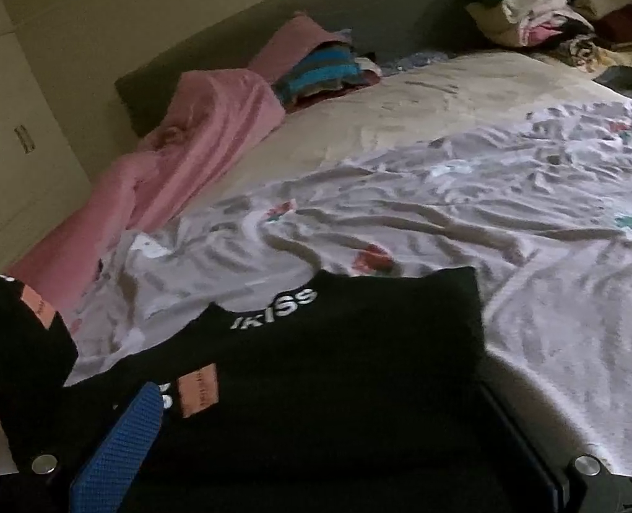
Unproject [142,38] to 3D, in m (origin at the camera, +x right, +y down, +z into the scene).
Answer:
(-1.089, -1.397, 1.944)

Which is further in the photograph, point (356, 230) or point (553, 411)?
point (356, 230)

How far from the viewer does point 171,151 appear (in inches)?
47.46

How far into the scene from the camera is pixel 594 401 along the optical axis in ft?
0.595

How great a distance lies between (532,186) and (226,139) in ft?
3.155

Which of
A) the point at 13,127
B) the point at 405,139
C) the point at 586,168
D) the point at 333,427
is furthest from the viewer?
the point at 13,127

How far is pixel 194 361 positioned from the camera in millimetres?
349

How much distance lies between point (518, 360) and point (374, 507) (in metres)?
0.139

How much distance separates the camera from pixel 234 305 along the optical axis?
425 mm

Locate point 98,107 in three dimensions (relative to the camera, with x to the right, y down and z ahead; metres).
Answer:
(-1.512, -1.066, 2.205)

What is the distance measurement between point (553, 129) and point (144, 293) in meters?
0.687

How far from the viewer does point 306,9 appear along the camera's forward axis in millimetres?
1670

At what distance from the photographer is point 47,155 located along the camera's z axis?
218.3 centimetres

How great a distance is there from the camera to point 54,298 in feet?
1.977

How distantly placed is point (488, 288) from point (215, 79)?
1423mm

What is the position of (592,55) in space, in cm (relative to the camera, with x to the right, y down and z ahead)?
(106.7, -80.5, 103.2)

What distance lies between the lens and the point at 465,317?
26.8 centimetres

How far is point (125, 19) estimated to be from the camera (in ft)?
6.157

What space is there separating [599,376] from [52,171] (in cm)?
298.8

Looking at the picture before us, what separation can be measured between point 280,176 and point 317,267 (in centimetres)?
47.8

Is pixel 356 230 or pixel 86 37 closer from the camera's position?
pixel 356 230

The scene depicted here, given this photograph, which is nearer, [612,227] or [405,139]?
[612,227]

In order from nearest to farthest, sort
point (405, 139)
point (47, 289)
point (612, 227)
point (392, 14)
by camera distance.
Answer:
point (612, 227) → point (47, 289) → point (405, 139) → point (392, 14)
